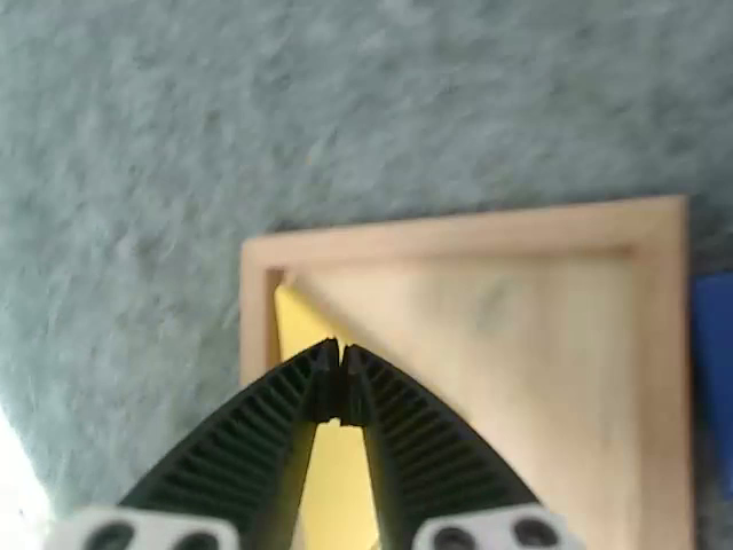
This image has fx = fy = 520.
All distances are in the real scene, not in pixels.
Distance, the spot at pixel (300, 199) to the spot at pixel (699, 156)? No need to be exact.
111 mm
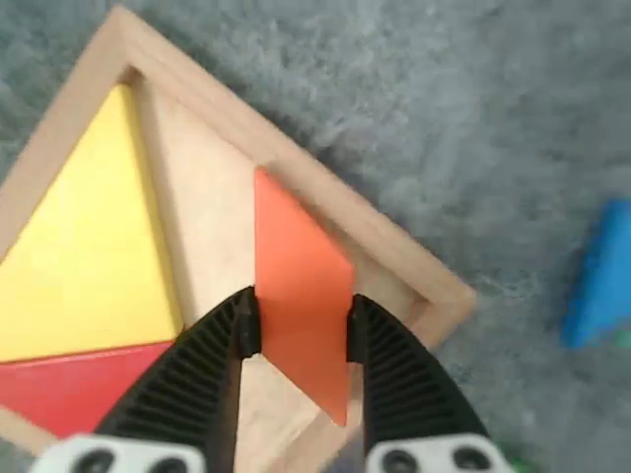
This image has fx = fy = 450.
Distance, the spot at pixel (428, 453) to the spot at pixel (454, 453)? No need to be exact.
4 mm
